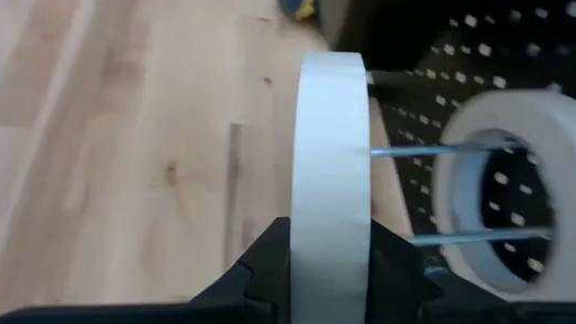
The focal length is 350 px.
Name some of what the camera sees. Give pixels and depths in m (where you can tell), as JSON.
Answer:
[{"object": "two-pronged metal hook", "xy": [415, 151]}, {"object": "white tape roll", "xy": [332, 158], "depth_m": 0.087}]

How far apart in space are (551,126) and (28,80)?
421mm

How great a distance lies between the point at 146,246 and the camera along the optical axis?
290mm

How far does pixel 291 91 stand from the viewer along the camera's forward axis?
390mm

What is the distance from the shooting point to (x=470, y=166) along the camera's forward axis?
0.663 ft

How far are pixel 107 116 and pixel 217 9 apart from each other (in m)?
0.191

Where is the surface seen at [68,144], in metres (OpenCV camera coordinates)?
(-0.202, -0.016, 0.320)

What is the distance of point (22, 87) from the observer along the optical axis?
0.340 m

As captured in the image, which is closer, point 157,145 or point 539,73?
point 539,73

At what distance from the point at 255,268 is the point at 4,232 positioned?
305mm

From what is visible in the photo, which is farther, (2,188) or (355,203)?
(2,188)

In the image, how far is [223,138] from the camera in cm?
34.9

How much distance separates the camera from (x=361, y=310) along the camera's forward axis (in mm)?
83

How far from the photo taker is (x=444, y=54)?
25.2cm

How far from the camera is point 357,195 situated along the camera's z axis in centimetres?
8.4

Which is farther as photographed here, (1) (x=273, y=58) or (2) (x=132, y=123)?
(1) (x=273, y=58)

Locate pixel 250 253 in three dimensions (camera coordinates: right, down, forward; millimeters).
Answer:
(-8, 20, 77)

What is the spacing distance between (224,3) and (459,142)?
1.151 ft
